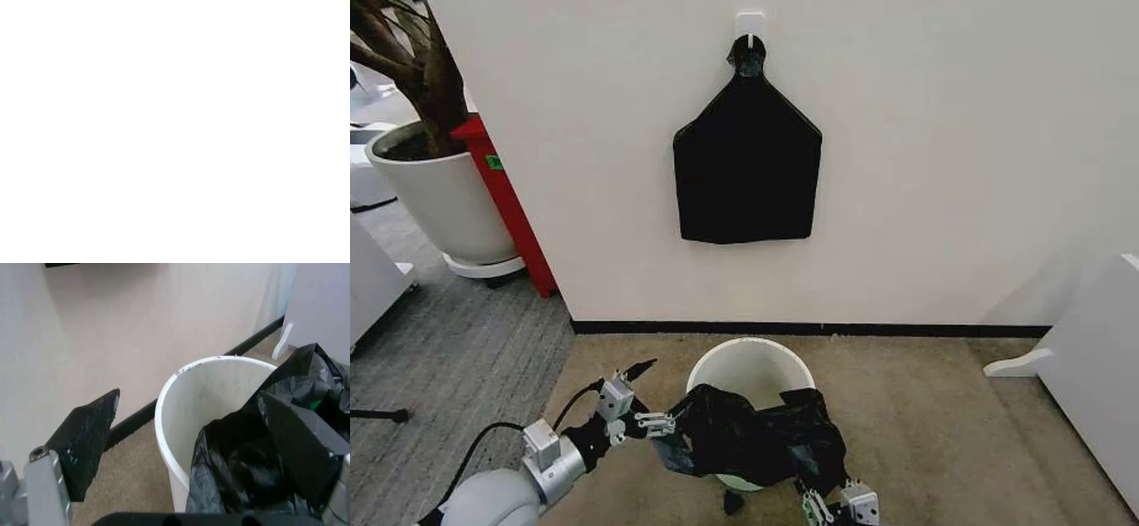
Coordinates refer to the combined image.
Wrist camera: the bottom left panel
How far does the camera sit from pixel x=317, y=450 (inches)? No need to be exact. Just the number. 3
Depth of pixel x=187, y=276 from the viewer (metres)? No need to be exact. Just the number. 0.52
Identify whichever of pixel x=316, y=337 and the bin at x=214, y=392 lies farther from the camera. pixel x=316, y=337
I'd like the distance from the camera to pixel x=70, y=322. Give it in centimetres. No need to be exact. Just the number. 38
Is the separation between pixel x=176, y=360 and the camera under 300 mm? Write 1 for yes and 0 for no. 0
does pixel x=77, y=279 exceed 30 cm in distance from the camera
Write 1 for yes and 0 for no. 1
